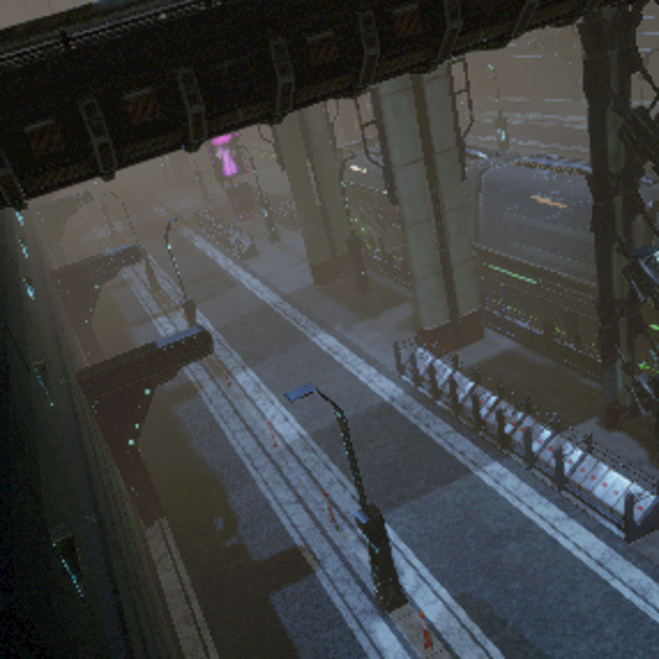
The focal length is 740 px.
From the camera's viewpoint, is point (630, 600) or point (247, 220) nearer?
point (630, 600)

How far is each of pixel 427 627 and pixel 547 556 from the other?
10.5 feet

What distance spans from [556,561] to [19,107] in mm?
13244

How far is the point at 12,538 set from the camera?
4.76 meters

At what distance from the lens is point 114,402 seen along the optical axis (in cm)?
1889

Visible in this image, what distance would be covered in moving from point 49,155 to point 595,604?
1268cm

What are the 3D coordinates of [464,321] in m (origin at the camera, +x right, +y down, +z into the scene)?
(4.47, -0.10, 25.53)

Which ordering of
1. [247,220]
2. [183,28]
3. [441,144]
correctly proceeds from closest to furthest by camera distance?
[183,28] < [441,144] < [247,220]

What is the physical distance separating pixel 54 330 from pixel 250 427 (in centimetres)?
763

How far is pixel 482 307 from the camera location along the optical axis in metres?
26.8

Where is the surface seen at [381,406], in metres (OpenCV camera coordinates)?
(1.58, 2.59, 23.58)

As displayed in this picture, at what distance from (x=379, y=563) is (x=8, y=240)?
33.8 ft

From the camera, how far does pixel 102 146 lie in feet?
33.1

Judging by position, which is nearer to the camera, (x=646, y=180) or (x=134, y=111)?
(x=134, y=111)

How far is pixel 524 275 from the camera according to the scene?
26.4m

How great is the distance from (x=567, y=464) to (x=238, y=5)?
12834 millimetres

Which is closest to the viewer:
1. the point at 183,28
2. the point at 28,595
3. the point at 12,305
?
the point at 28,595

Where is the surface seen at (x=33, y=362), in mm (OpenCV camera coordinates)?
(-5043, 617, 12281)

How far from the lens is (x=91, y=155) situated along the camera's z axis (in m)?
10.6

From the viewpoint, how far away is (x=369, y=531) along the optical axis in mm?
14514

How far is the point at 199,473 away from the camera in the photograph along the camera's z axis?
22.4 meters

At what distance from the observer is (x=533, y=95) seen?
208 ft

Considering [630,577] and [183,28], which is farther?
[630,577]
